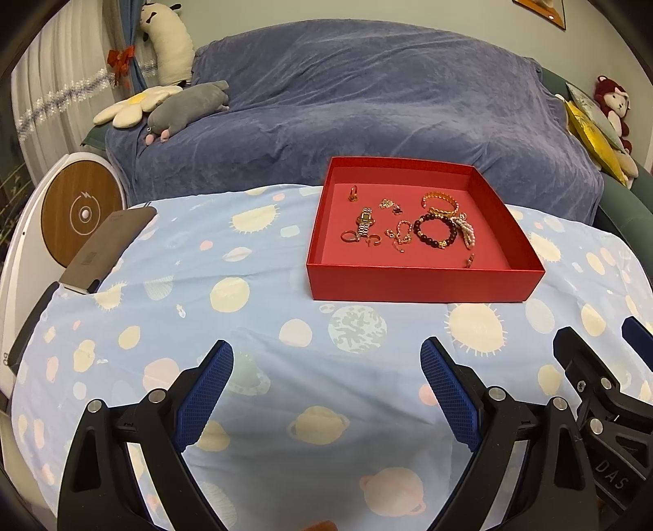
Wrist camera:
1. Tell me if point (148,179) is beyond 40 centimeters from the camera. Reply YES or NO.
YES
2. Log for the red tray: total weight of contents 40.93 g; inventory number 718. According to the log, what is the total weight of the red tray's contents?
The contents weigh 40.93 g in total.
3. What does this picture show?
Black grippers with blue pads reach towards a red tray of jewellery on a surface covered in planet-patterned fabric, with a sofa and soft toys behind.
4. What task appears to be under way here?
The grippers seem to be about to handle or sort jewellery.
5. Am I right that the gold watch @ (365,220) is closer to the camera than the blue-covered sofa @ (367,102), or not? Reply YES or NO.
YES
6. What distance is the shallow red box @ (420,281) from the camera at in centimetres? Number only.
21.0
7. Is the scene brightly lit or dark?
Brightly lit
